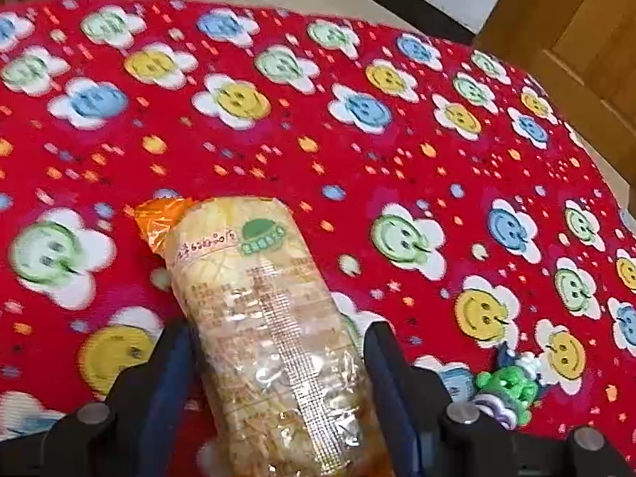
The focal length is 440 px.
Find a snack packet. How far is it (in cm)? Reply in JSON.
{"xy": [283, 377], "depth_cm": 10.1}
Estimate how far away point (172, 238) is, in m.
0.124
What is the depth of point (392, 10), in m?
1.612
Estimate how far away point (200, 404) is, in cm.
13.0
